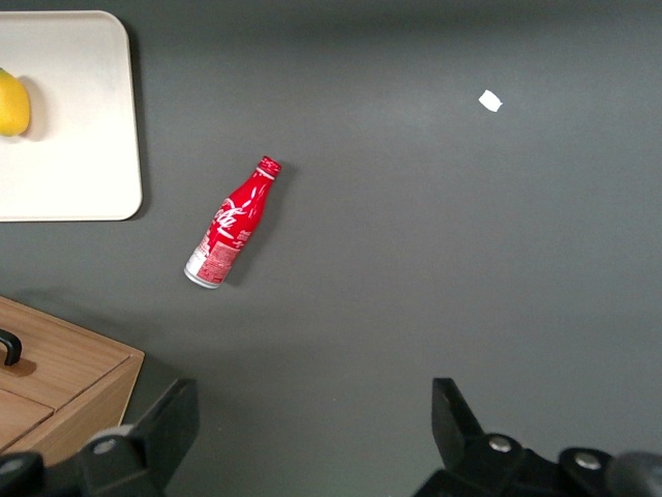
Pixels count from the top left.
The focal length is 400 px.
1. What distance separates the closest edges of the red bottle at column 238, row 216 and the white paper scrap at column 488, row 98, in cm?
28
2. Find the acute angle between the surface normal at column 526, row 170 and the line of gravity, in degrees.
0
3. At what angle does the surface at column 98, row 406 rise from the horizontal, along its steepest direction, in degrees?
89
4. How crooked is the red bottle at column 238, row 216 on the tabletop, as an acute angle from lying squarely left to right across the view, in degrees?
56
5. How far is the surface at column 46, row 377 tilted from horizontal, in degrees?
89
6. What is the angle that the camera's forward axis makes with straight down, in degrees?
8
